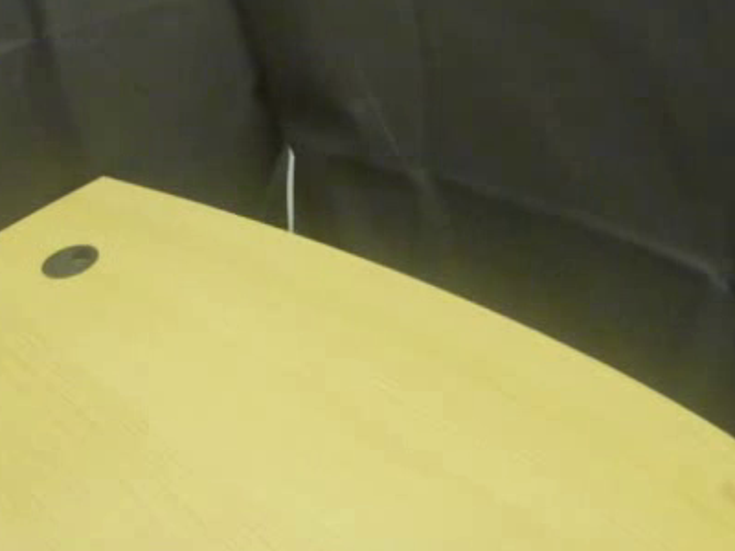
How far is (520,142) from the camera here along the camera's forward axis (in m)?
0.587

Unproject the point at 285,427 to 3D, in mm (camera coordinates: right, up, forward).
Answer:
(-47, -102, 342)

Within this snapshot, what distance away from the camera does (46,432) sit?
327mm

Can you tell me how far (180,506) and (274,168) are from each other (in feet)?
2.261

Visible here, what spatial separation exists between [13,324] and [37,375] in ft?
0.298

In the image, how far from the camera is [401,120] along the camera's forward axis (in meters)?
0.670

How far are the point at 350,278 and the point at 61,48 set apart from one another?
46.4 centimetres

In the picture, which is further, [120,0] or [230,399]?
[120,0]

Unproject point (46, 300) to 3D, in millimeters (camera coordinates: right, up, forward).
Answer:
(-281, -20, 464)

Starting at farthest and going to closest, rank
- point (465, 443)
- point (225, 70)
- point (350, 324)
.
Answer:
point (225, 70) → point (350, 324) → point (465, 443)

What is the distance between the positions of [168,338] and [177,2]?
0.531 meters

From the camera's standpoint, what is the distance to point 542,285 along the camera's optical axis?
643mm

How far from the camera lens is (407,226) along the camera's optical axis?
2.432 ft

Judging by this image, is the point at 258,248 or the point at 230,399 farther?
the point at 258,248

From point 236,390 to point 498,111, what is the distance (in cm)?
42.2

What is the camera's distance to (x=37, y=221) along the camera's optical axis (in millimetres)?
616

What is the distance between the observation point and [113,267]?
19.98 inches

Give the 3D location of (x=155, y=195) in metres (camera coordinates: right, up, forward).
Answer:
(-0.236, 0.108, 0.647)

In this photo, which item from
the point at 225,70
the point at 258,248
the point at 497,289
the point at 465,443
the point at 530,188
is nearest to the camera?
the point at 465,443

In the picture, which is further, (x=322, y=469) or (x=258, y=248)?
(x=258, y=248)

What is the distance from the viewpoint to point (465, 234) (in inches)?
26.95

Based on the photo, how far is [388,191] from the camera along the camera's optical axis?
0.736 metres

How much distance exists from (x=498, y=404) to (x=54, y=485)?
0.283 meters
